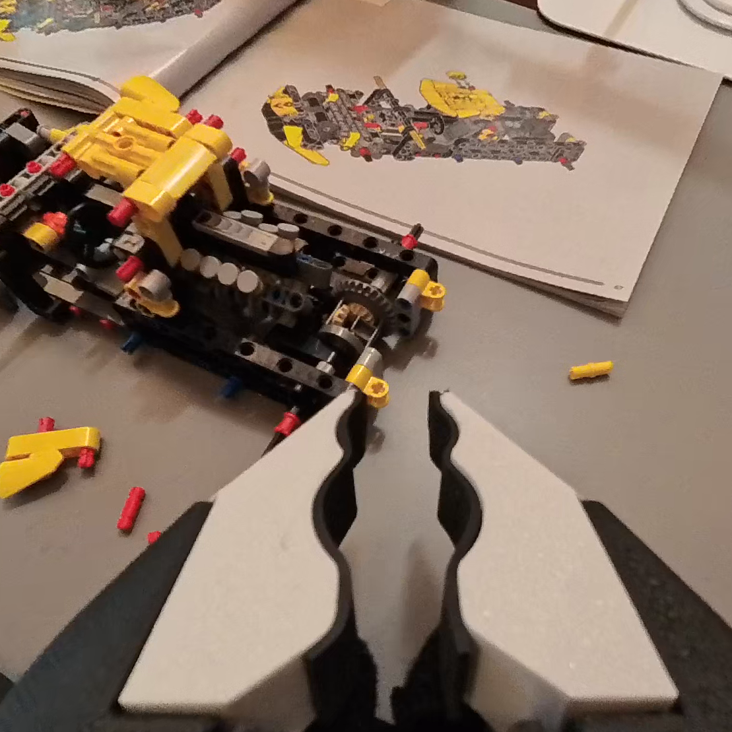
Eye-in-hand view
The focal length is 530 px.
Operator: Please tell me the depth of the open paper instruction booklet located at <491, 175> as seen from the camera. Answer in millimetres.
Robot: about 280 mm
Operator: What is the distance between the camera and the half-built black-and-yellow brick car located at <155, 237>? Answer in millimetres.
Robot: about 196 mm
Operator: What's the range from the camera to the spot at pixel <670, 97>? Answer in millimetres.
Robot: about 308 mm
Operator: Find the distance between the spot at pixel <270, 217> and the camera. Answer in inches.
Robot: about 9.4 in
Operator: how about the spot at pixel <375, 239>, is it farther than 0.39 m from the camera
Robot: no
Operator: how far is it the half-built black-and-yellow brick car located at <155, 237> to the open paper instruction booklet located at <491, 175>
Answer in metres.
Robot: about 0.167 m
